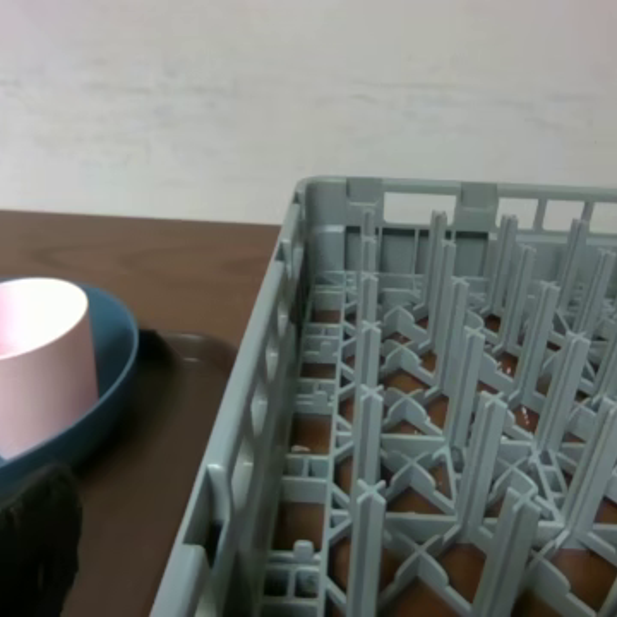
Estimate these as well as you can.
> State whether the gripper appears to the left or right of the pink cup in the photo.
right
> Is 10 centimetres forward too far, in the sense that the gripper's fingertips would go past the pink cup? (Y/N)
N
